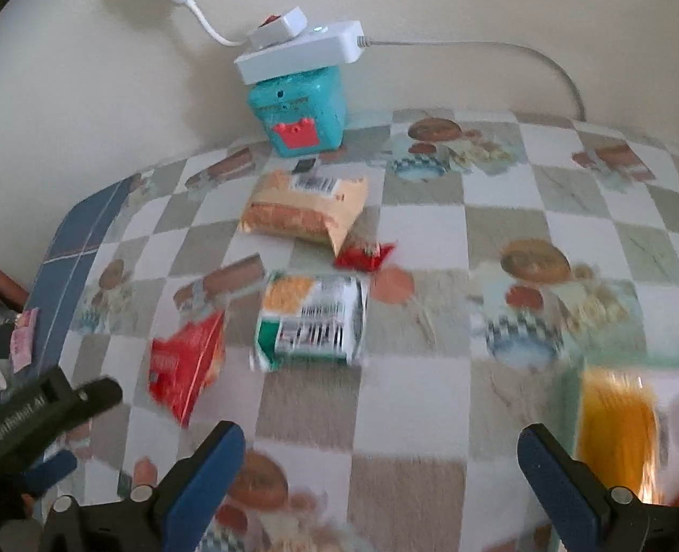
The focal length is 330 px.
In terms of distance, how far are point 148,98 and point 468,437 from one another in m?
0.501

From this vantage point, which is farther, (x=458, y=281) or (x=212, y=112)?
(x=212, y=112)

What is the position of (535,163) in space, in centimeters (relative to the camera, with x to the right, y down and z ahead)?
(17.3, -11.0, 25.1)

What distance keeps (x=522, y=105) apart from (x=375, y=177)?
0.197m

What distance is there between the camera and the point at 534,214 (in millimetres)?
222

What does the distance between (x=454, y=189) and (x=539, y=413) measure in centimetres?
18.3

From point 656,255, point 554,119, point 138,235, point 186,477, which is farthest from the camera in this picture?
point 138,235

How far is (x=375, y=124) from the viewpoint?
330 mm

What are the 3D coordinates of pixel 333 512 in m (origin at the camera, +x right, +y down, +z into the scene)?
(-0.007, 0.133, 0.153)

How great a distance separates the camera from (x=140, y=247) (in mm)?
332

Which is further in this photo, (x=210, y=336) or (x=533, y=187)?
(x=533, y=187)

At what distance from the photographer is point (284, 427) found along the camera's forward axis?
0.616ft

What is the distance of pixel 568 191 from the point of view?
0.226 meters

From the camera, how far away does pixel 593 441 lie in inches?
4.51

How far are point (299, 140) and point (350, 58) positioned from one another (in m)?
0.102

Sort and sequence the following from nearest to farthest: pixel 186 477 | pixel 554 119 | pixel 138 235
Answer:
pixel 186 477, pixel 554 119, pixel 138 235

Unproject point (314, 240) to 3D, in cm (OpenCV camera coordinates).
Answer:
(-2.0, -2.8, 25.8)

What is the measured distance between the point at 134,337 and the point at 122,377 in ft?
0.127

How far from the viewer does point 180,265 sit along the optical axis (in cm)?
29.2

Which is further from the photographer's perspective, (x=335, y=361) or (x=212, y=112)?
(x=212, y=112)

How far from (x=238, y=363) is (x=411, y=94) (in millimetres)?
314

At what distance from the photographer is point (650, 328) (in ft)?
0.492

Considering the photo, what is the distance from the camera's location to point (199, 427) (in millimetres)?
202
